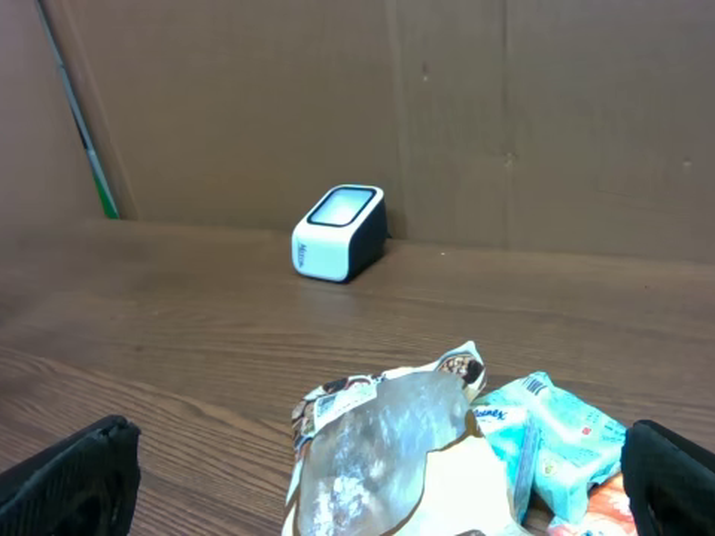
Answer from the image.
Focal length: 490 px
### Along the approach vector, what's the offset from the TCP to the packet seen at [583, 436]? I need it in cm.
15.9 centimetres

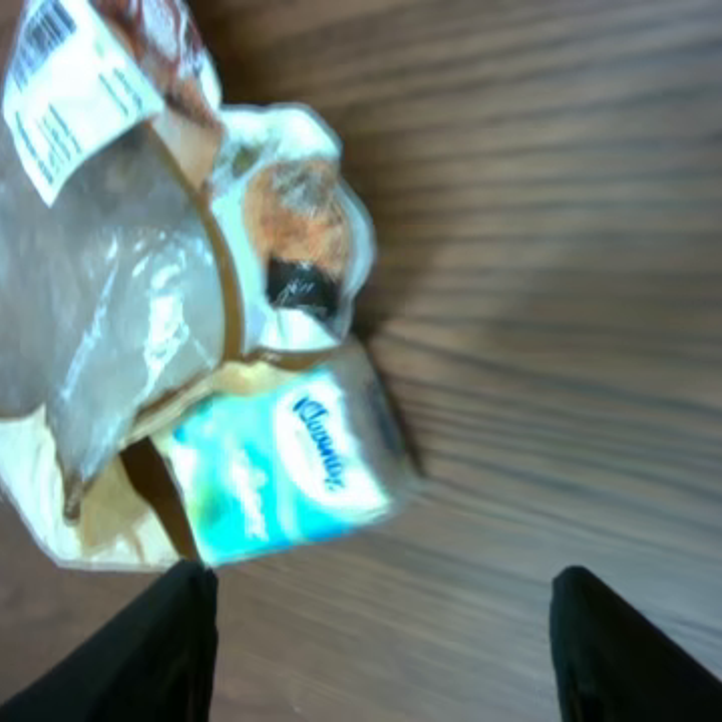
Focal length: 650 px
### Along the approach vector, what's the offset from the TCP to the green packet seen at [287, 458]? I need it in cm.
8.3 centimetres

